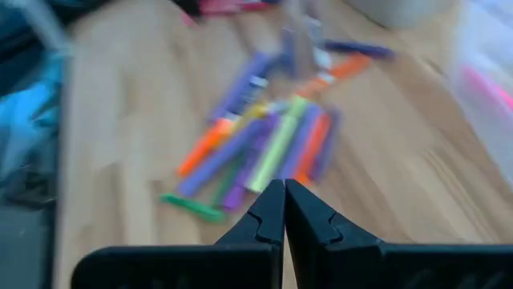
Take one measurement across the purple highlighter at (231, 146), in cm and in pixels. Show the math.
Real span ≈ 12.2 cm
Opposite edges: (181, 193), (261, 119)
Span in the image = √((261 − 181)² + (193 − 119)²) = 109 px
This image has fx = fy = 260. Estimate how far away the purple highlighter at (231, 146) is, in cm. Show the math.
Depth = focal length × real span / span in the image = 260 × 12.2 / 109 = 29.1 cm
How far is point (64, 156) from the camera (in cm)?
38.8
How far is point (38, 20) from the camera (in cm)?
50.2
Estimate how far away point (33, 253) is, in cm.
32.0
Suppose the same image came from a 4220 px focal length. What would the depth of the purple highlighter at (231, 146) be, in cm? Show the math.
Depth = focal length × real span / span in the image = 4220 × 12.2 / 109 = 472.3 cm
